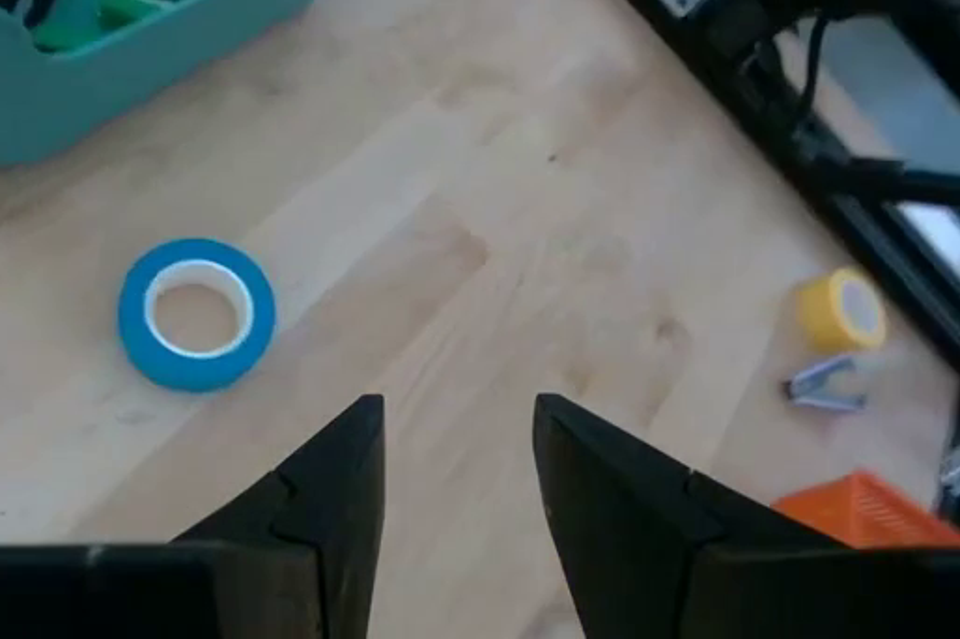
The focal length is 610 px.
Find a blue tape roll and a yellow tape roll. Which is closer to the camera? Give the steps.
Blue tape roll: at (185, 262), depth ≈ 25.1 cm
Yellow tape roll: at (841, 312), depth ≈ 43.4 cm
Compare the depths: 25.1 < 43.4
Answer: blue tape roll
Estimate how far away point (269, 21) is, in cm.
31.6
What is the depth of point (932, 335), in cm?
51.6
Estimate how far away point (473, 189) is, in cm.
35.8
